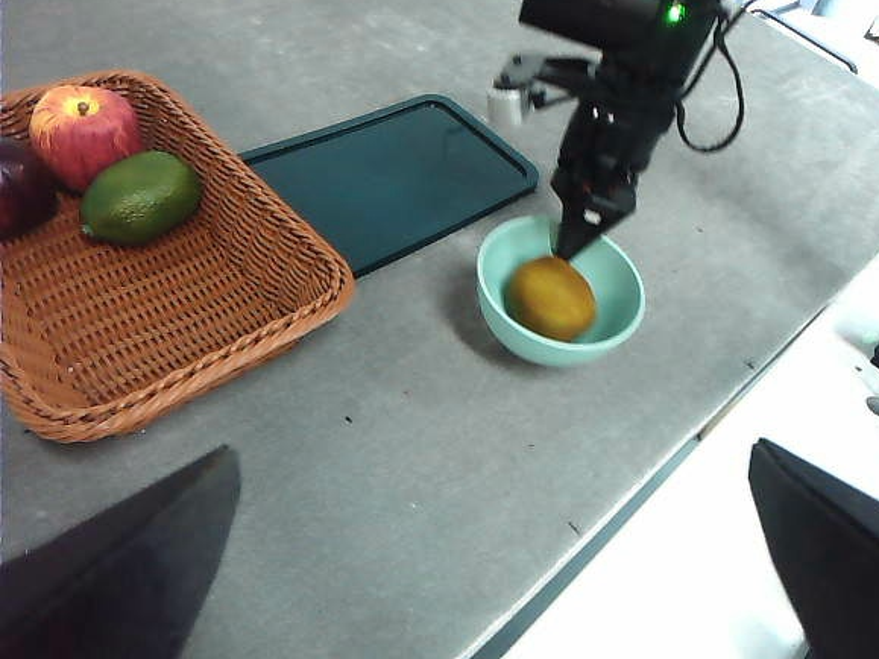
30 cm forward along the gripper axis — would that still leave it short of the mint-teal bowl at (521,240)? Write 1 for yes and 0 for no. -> 1
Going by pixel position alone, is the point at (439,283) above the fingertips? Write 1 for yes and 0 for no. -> 1.
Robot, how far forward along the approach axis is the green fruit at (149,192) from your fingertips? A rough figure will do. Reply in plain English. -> It's 35 cm.
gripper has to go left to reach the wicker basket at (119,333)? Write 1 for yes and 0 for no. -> 1
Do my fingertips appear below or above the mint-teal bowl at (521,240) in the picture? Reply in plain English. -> The fingertips appear below the mint-teal bowl at (521,240) in the picture.
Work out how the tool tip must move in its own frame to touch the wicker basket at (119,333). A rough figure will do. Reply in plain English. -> It's 24 cm left, 11 cm down and 30 cm forward in the gripper's frame.
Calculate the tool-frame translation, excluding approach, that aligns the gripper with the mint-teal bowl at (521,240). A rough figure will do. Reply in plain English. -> Move 2 cm right and 7 cm down.
